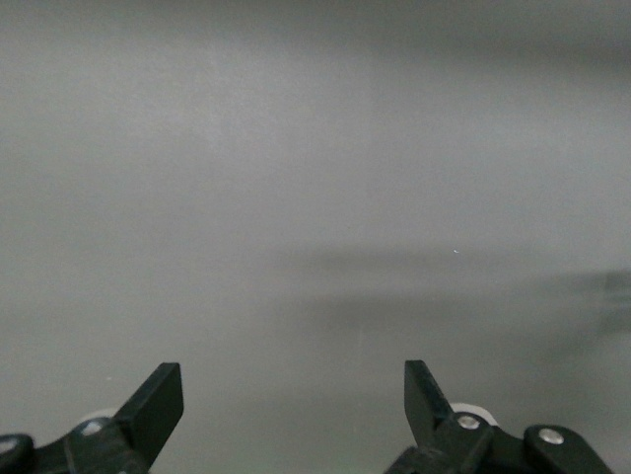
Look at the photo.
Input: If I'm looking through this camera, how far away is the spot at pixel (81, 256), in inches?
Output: About 21 in.
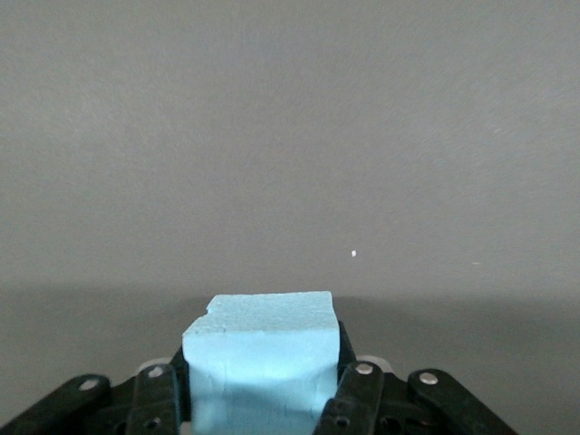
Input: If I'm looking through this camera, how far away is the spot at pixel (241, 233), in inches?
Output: About 8 in.
